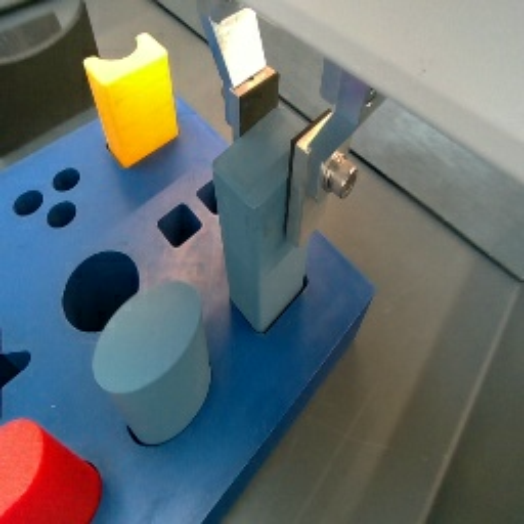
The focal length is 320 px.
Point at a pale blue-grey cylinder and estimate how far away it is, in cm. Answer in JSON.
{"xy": [152, 363], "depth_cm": 11.1}
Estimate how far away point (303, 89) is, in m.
0.35
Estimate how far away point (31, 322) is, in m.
0.17
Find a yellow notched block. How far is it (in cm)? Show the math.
Position in the image: (127, 97)
Edge pixels: (99, 111), (173, 88)
Span in the image = sqrt((173 - 99)^2 + (111 - 88)^2) = 77 px
Real span: about 5.1 cm
Distance from the camera = focal length * real span / span in the image = 320 * 5.1 / 77 = 21.2 cm
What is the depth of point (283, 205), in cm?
13.4
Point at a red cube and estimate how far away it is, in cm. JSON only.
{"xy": [37, 484], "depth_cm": 9.6}
